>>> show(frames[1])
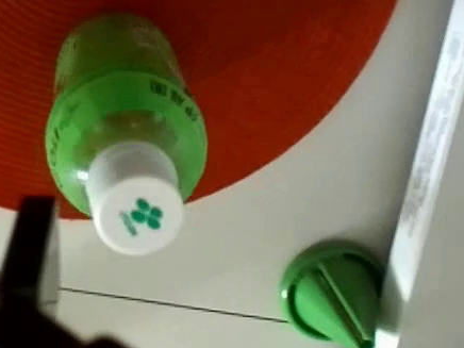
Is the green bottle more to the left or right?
left
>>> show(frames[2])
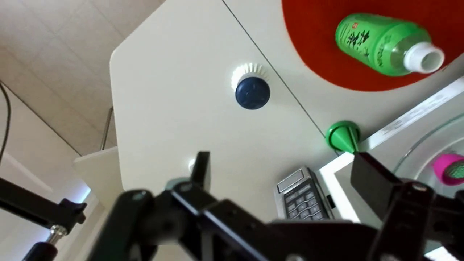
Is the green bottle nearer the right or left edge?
right
